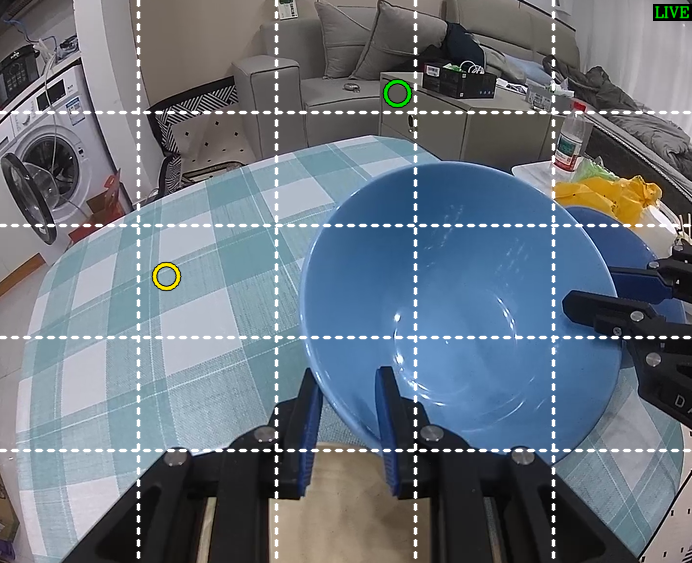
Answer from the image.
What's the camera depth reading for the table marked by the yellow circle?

approximately 294 mm

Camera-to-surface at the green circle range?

approximately 791 mm

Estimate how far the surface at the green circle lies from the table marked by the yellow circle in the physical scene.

approximately 841 mm

